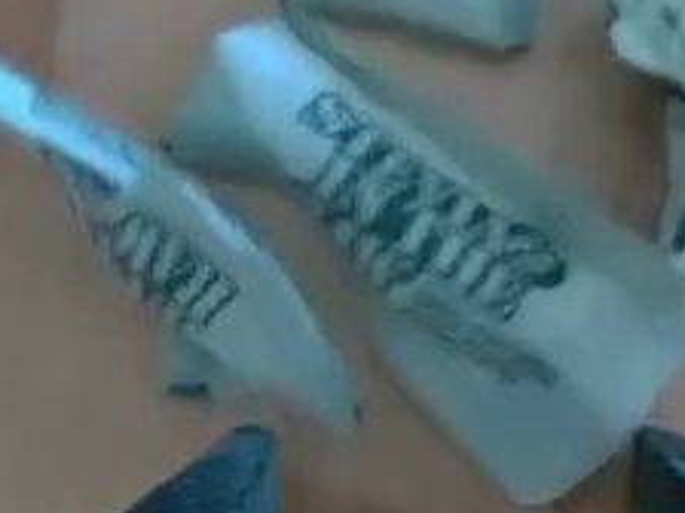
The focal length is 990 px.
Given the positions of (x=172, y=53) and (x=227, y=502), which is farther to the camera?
(x=172, y=53)

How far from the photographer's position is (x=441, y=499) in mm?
110

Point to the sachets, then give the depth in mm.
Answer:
(420, 245), 106 mm

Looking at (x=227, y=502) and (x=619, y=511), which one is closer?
(x=227, y=502)

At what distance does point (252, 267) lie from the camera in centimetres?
10.9

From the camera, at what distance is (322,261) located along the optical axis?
0.12 metres

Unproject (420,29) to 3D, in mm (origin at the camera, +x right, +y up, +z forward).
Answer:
(9, 26, 115)

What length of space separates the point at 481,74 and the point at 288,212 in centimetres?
2.7

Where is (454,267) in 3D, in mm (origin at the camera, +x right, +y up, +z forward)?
(12, -1, 106)

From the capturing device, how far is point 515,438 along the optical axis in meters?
0.11

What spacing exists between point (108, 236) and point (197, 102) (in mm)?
18

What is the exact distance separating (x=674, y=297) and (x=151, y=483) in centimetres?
6.2

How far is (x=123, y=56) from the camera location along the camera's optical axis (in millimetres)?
121

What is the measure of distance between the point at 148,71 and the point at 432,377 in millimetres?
50

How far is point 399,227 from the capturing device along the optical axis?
0.11 meters

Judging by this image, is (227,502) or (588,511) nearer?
(227,502)

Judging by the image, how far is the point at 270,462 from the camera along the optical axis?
0.322ft

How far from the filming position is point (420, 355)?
109mm
